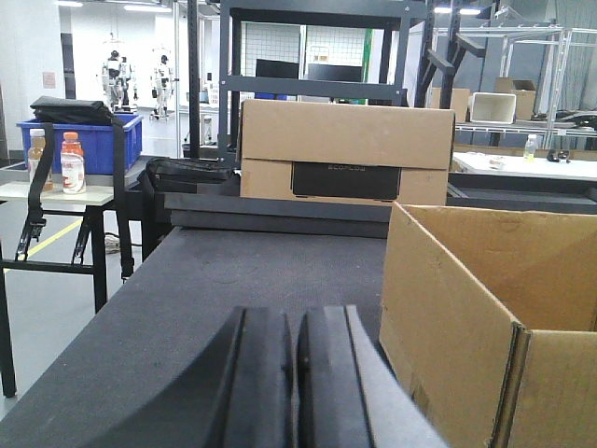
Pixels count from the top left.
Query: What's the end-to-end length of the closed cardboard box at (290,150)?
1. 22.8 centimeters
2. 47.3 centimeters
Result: 2.
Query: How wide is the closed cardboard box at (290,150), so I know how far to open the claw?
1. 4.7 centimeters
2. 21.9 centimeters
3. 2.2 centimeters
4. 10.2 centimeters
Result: 2.
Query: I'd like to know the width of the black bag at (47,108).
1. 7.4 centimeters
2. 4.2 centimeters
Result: 1.
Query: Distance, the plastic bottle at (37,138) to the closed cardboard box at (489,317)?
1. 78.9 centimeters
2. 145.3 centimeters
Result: 2.
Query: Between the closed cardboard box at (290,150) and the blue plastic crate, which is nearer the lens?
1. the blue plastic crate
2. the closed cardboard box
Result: 2.
